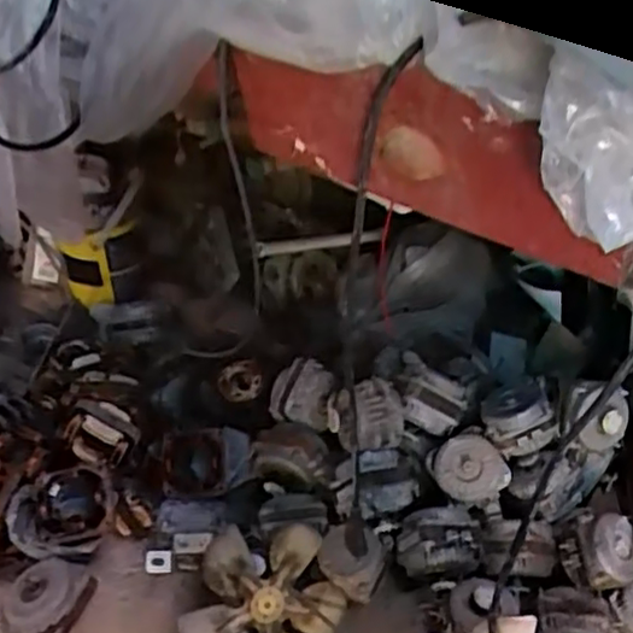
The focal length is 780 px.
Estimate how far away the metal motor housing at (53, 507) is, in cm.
90.4
